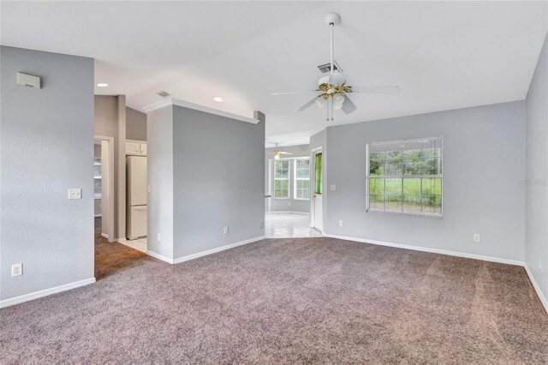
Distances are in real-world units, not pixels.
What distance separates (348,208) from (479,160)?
242 centimetres

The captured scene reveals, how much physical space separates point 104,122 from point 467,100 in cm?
652

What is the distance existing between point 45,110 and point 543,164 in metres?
5.29

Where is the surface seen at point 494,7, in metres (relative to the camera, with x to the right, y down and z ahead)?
(1.92, -1.53, 2.33)

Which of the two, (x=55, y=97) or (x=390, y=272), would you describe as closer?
(x=55, y=97)

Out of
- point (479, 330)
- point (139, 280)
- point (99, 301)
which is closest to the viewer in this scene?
point (479, 330)

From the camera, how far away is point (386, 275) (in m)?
3.59

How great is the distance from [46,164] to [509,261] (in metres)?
6.38

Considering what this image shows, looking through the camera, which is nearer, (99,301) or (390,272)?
(99,301)

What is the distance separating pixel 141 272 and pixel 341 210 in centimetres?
400

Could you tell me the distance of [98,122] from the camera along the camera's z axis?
17.3ft

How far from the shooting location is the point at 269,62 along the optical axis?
375cm

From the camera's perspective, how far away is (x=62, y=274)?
10.1ft

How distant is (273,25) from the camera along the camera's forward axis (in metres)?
2.93

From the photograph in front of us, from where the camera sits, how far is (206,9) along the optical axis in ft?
8.35

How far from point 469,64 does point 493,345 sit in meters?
2.99

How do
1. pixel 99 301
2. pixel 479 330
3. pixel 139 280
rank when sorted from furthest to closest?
1. pixel 139 280
2. pixel 99 301
3. pixel 479 330

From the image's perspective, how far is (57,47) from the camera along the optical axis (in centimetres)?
290

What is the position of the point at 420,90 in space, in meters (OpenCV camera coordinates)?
(2.19, -1.37, 3.98)

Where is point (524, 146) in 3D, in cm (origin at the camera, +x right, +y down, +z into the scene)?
(371, -53, 395)

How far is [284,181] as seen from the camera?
34.3 feet

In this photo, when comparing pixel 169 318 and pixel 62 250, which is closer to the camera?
pixel 169 318

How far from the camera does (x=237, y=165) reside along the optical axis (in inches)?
203
